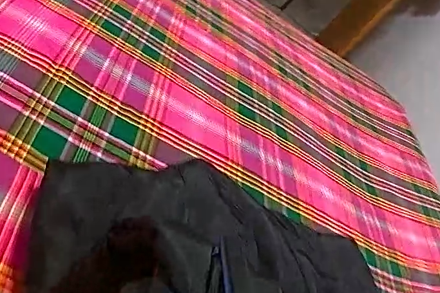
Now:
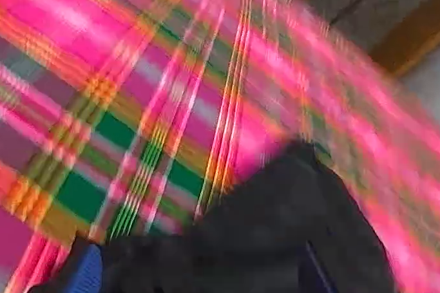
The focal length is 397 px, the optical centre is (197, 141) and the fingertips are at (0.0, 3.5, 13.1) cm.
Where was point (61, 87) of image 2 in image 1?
[31, 73]
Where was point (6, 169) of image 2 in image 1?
out of view
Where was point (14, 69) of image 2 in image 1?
out of view
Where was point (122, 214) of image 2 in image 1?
[79, 152]
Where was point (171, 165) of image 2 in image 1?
[112, 123]
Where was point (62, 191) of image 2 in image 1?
[37, 139]
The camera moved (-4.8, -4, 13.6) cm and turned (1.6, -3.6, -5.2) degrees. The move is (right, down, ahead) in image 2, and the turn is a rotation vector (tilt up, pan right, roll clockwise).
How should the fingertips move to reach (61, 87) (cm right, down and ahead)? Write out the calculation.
Match in image 1: (31, 73)
Lens distortion: too large to triangulate
Depth: about 31.9 cm
Right of the camera: about -11.5 cm
Down from the camera: about -4.6 cm
Offset = (right, down, depth) - fingertips = (-11.5, -4.6, 31.9) - (0.0, 3.5, 13.1) = (-11.5, -8.1, 18.8) cm
Is that point where the fingertips would close? no
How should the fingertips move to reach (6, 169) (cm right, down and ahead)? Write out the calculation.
Match in image 1: out of view, so can't triangulate
Depth: about 24.6 cm
Right of the camera: about -12.9 cm
Down from the camera: about 1.9 cm
Offset = (right, down, depth) - fingertips = (-12.9, 1.9, 24.6) - (0.0, 3.5, 13.1) = (-12.9, -1.6, 11.5) cm
Is that point where the fingertips would close? no
